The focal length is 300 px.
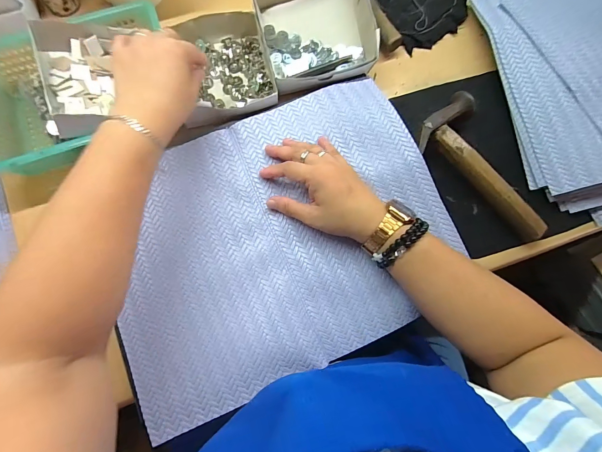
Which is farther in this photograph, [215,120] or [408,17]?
[408,17]

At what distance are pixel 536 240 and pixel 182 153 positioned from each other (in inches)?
17.73

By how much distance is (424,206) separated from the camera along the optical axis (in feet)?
1.208

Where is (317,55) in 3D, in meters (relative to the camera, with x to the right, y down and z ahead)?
(0.022, -0.236, 0.429)

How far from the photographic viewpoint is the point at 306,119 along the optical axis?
0.399 m

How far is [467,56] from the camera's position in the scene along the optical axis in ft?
1.490

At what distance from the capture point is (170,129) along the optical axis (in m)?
0.283

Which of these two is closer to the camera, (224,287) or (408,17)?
(224,287)

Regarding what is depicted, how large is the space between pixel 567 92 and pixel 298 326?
443 mm

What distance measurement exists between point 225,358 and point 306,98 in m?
0.335

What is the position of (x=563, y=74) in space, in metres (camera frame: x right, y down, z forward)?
(0.329, -0.189, 0.401)

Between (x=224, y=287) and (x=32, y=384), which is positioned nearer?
(x=32, y=384)

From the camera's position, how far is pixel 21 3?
0.390m

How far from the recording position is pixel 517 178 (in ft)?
1.384

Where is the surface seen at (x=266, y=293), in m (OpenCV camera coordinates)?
(-0.040, 0.078, 0.343)

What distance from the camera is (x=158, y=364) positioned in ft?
1.044

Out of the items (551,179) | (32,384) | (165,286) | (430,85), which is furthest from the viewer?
(430,85)

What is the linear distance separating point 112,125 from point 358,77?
0.313 meters

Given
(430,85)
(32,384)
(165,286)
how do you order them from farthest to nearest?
(430,85), (165,286), (32,384)

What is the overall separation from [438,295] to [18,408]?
336 mm

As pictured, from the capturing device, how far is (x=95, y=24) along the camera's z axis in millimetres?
370

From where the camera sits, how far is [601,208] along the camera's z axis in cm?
40.3

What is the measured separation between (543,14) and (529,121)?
0.470 ft
